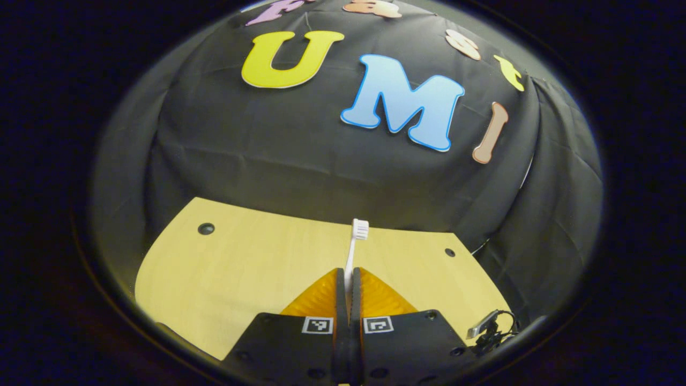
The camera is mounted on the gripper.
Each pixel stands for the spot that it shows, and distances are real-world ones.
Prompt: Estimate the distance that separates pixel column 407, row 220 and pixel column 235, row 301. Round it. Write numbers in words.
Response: Sixty-six centimetres.

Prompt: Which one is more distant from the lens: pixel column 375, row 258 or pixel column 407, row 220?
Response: Pixel column 407, row 220.

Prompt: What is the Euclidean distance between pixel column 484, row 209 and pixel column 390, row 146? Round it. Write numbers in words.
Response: Sixty-seven centimetres.

